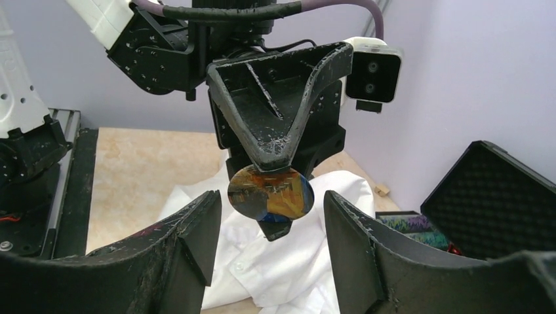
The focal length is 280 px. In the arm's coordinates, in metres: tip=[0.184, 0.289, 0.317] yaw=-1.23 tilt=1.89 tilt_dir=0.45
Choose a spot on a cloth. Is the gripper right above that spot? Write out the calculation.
Cloth: at (277, 271)
Going straight down, the gripper lands at: (270, 197)
Gap right in the image ≈ 0.085 m
Gap up in the image ≈ 0.151 m, after correcting for the viewing angle (in raw pixels, the point is below the landing spot)
Image right, in the arm's axes = (cos(yaw), sin(yaw)) = (cos(-1.23), sin(-1.23)) = (0.334, -0.942)
Image up, in the arm's axes = (-sin(yaw), cos(yaw)) = (0.942, 0.334)
Move = gap right * image right + gap up * image up = 0.085 * (0.334, -0.942) + 0.151 * (0.942, 0.334) = (0.171, -0.030) m
New position = tip + move = (0.184, 0.289) + (0.171, -0.030) = (0.355, 0.259) m
Distance to move = sqrt(0.171^2 + (-0.030)^2) = 0.174 m
Lined up (within 0.02 m)? 0.174 >= 0.02, so no
